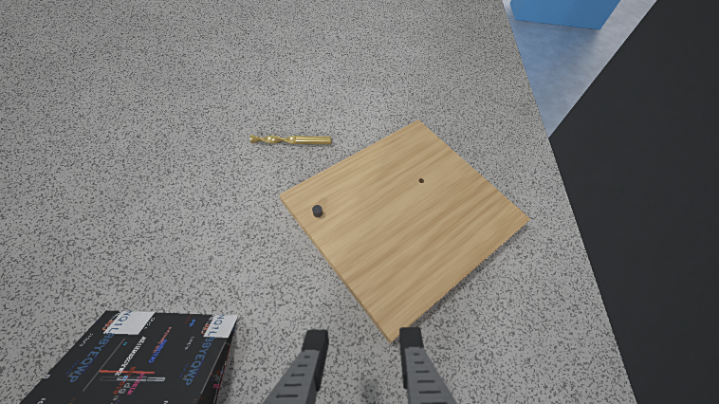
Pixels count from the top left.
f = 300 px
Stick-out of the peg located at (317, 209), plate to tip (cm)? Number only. 0.7
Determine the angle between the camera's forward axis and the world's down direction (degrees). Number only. 33
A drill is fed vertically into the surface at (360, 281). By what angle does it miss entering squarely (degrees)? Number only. 0
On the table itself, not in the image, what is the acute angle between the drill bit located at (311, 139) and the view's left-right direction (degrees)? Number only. 1
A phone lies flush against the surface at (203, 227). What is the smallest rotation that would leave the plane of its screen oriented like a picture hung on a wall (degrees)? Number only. 90
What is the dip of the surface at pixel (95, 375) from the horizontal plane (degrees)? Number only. 28
